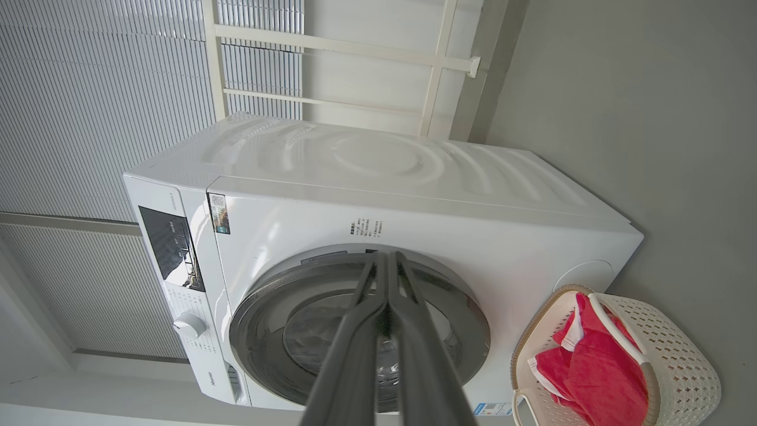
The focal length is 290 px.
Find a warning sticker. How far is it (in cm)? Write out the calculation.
Pixel: (366, 226)
Opposite edges: (351, 226), (382, 229)
Size in the image = √((382 − 351)² + (229 − 226)²) = 31 px
Physical size ≈ 4.9 cm
Depth = focal length × physical size / size in the image = 290 × 4.9 / 31 = 45.8 cm
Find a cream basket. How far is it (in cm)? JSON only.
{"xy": [679, 373], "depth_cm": 34.9}
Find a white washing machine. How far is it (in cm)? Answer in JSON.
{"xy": [269, 202], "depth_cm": 43.7}
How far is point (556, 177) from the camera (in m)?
0.672
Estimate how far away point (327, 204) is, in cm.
44.3
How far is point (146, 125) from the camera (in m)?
1.348
